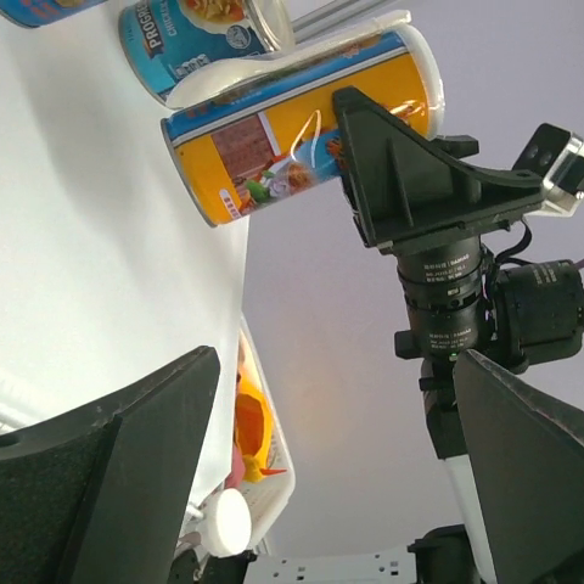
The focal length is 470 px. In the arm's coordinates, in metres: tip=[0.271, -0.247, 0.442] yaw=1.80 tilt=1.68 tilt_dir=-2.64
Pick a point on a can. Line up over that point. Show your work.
Can: at (251, 146)
Going straight down, the gripper lands at: (30, 453)
Error right in the image ≈ -0.045 m (measured parallel to the ground, though from here the point appears right of the landing spot)
Error up in the image ≈ 0.130 m
Image right, in the arm's axes = (cos(yaw), sin(yaw)) = (cos(1.80), sin(1.80)) = (-0.227, 0.974)
Image up, in the arm's axes = (-sin(yaw), cos(yaw)) = (-0.974, -0.227)
Move = error right × image right + error up × image up = -0.045 × (-0.227, 0.974) + 0.130 × (-0.974, -0.227) = (-0.116, -0.073) m
Target = tip + move = (0.271, -0.247) + (-0.116, -0.073) = (0.155, -0.320) m
Distance to move = √((-0.116)² + (-0.073)²) = 0.137 m
Already lined up (within 0.02 m)? 0.137 ≥ 0.02, so no
